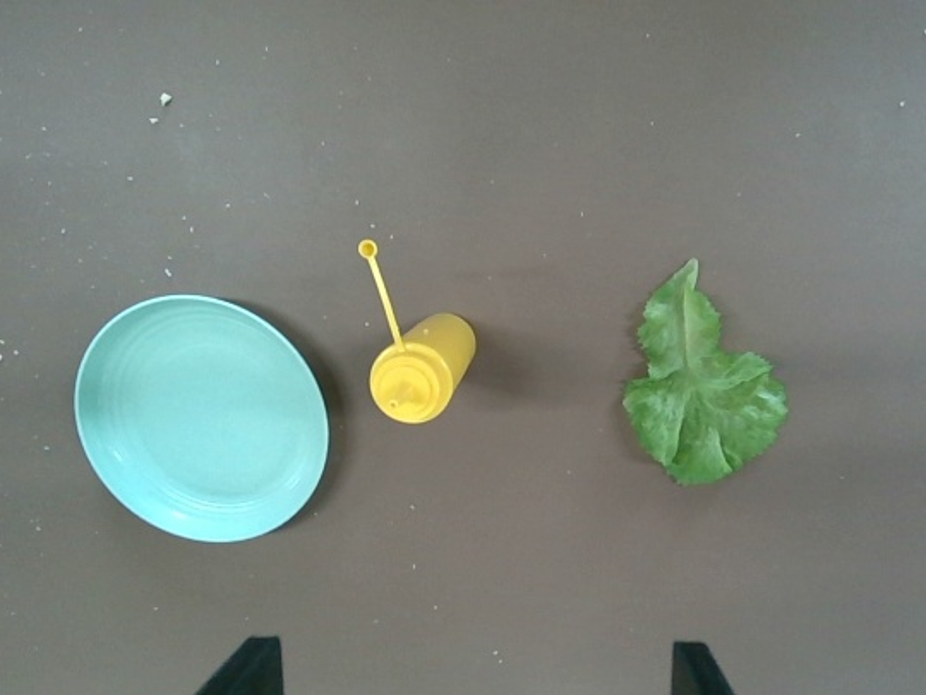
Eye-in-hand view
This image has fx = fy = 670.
[request] To the gripper's fingertips, which is closer: the yellow squeeze bottle or the leaf?
[reply] the yellow squeeze bottle
[request] Getting the mint-green plate located at column 198, row 404 to the leaf means moving it which way on screen, right or left?
[reply] right
